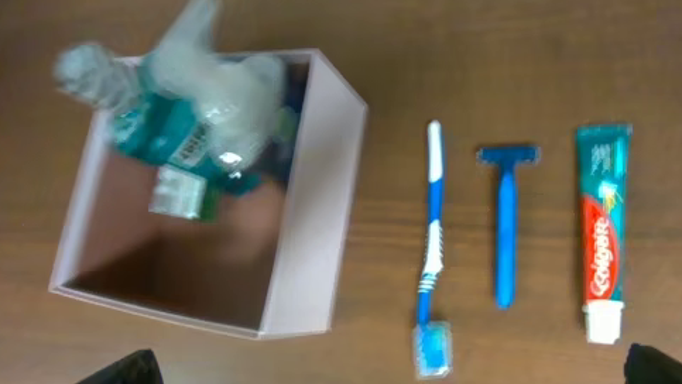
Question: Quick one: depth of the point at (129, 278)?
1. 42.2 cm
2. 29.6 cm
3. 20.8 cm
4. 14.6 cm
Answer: 1

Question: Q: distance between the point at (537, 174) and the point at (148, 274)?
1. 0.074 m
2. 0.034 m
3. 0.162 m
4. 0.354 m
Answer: 4

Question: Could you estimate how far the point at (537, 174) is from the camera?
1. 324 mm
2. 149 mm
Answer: 1

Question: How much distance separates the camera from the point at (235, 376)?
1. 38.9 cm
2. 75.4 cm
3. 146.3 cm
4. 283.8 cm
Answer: 1

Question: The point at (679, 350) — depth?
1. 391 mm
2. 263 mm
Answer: 2

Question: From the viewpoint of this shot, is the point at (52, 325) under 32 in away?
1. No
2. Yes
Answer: 2

